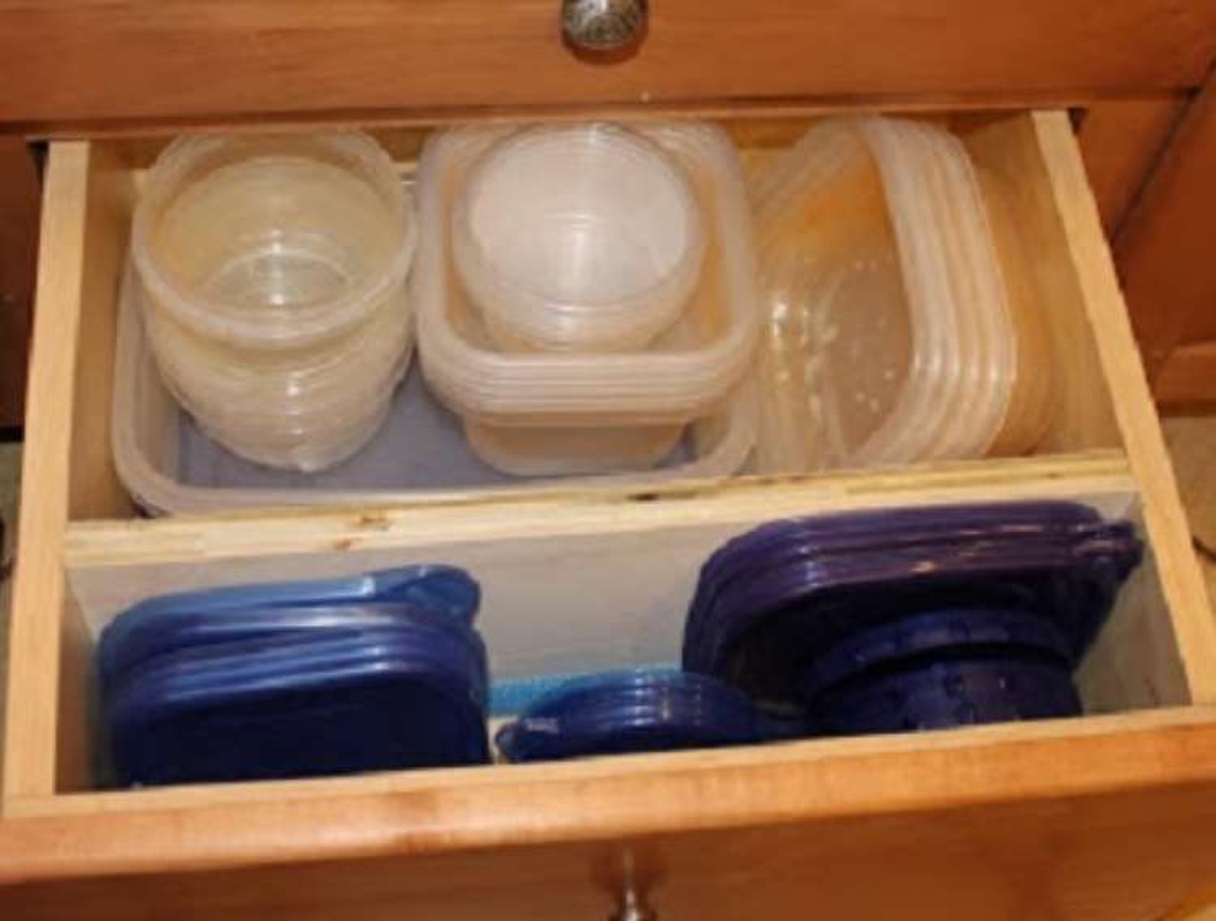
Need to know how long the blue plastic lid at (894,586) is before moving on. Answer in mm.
166 mm.
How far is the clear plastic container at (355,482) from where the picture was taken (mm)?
1055 mm.
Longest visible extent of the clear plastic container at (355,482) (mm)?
249 mm.
